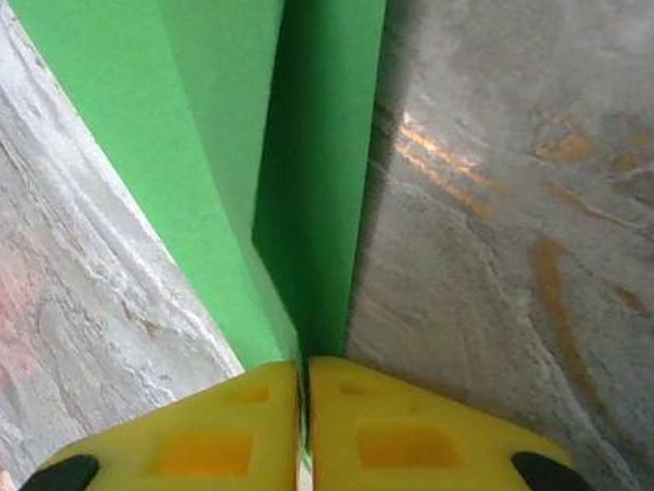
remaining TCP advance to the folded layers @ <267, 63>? 0.7 cm.
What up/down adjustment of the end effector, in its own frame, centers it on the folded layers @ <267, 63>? Up by 4.9 cm.
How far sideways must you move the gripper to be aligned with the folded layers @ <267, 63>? Left by 0.5 cm.
